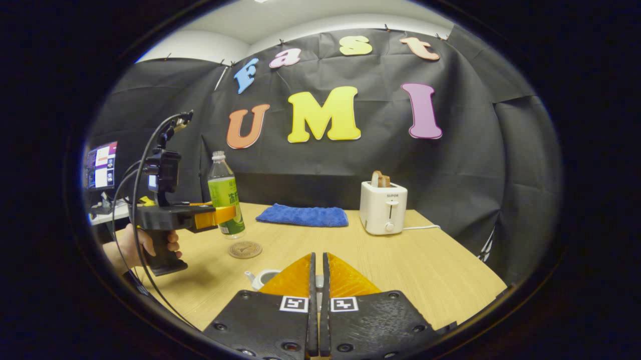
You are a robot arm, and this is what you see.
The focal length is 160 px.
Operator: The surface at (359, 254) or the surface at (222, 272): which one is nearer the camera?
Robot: Going with the surface at (222, 272).
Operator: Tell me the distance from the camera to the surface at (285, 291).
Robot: About 0.076 metres.
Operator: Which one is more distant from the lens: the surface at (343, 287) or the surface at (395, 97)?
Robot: The surface at (395, 97), by depth.
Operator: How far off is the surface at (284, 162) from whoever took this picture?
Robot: Estimated at 0.772 metres.
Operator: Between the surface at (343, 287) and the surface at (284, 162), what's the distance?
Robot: ~0.746 metres
